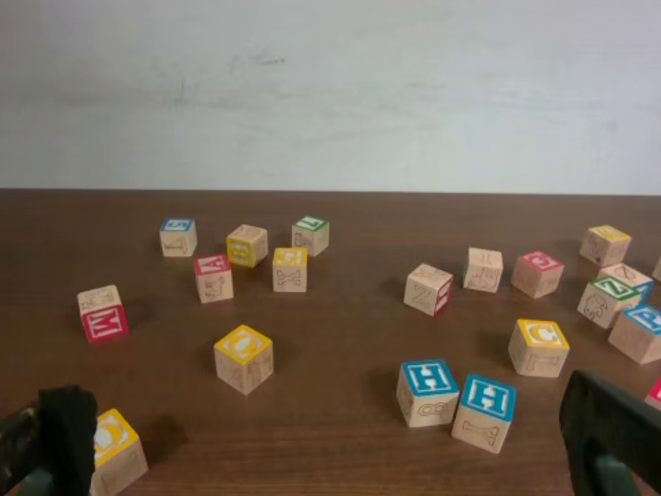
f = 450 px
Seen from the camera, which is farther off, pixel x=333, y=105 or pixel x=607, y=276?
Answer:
It's pixel x=333, y=105.
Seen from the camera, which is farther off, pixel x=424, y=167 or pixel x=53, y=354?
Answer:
It's pixel x=424, y=167.
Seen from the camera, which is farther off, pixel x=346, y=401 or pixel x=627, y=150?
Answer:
It's pixel x=627, y=150.
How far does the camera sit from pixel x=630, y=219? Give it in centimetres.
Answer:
Its depth is about 58.7 centimetres.
